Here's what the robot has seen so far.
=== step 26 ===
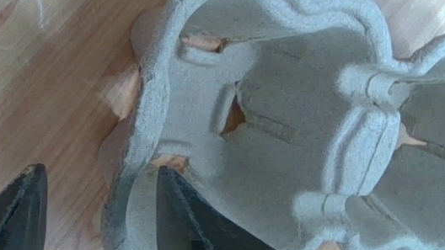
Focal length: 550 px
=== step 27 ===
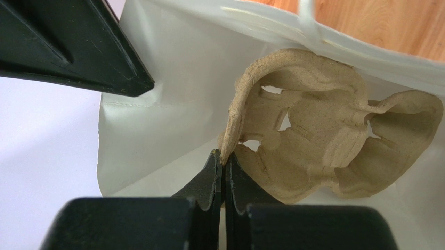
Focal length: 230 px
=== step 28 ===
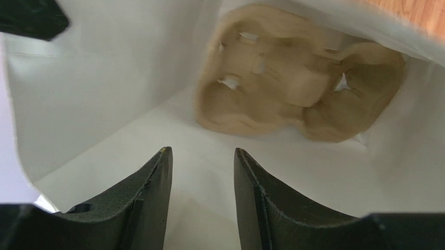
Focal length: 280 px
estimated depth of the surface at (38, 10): 4 inches
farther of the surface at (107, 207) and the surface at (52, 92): the surface at (52, 92)
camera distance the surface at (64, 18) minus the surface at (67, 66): -1 inch
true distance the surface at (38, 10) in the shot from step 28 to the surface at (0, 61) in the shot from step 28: 22 inches
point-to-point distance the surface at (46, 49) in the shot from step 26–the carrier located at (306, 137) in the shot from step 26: 4 inches
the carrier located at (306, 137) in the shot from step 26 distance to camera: 8 inches
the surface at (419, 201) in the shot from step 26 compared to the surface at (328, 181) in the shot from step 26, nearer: the surface at (328, 181) in the shot from step 26
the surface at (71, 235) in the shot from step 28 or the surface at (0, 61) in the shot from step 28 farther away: the surface at (0, 61) in the shot from step 28
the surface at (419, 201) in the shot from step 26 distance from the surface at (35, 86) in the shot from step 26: 6 inches
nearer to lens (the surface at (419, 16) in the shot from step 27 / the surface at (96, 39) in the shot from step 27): the surface at (96, 39) in the shot from step 27
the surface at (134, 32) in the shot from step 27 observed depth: 4 inches
